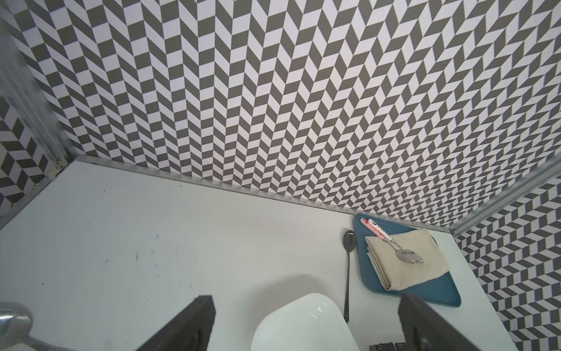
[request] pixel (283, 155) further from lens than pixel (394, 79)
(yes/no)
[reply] yes
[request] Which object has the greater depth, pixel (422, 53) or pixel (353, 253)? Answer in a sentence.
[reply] Of pixel (422, 53) and pixel (353, 253), the more remote from the camera is pixel (353, 253).
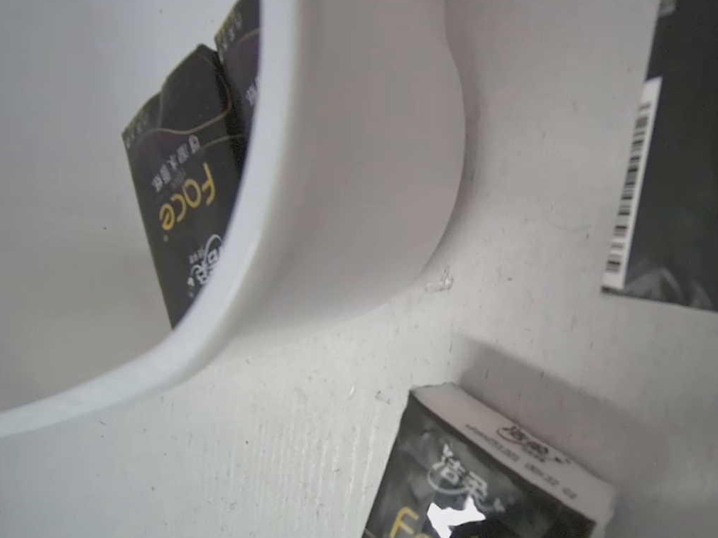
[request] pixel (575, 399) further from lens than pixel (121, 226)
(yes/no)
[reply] no
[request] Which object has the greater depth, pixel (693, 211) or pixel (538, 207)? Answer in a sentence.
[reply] Of pixel (693, 211) and pixel (538, 207), the more remote from the camera is pixel (538, 207).
